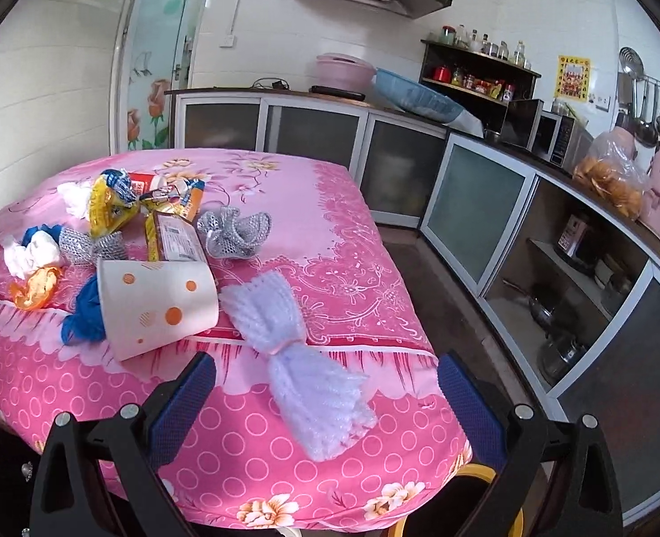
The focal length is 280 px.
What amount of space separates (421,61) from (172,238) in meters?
2.024

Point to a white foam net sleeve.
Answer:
[301,364]

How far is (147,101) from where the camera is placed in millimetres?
1541

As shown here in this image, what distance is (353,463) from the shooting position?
0.477 ft

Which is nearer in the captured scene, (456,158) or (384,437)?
(384,437)

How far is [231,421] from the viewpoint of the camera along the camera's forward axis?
0.476 feet

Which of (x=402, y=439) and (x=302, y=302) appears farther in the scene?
(x=302, y=302)

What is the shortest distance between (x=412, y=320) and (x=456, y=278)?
42.41 inches

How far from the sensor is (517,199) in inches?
32.48

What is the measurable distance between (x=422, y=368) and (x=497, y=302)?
3.404ft

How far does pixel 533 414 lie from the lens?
5.8 cm

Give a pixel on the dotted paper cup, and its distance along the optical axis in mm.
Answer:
(158, 306), 147 mm

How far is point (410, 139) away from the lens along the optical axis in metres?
1.268

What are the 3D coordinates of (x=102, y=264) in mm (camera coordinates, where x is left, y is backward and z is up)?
(144, -130, 3)

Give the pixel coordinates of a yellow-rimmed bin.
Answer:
(462,521)

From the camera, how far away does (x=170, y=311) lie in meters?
0.153

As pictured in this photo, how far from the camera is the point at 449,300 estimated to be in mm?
1220

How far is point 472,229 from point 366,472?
3.866 ft

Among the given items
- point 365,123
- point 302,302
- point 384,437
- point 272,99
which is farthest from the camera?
point 365,123

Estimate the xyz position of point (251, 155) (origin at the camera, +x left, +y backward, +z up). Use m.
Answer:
(0.206, -0.666, 0.301)
